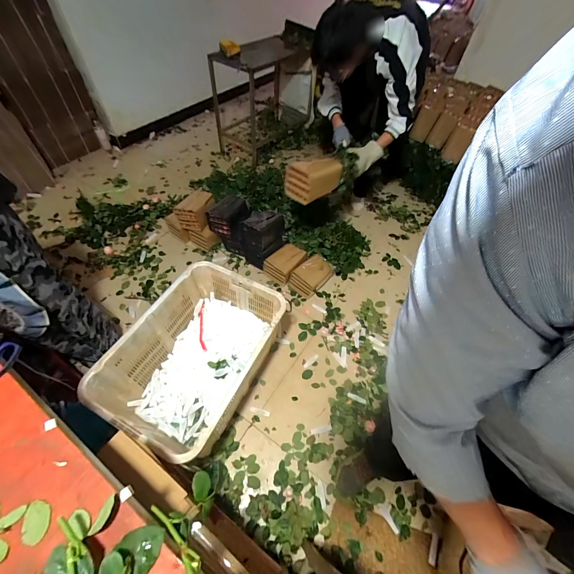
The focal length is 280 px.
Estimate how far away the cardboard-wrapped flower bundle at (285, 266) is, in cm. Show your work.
Opposite edges: (298, 247), (272, 279)
Real size ≈ 23.8 cm
Size in the image = √((298 - 272)² + (279 - 247)²) = 41 px
Depth = focal length × real size / size in the image = 280 × 23.8 / 41 = 162.5 cm
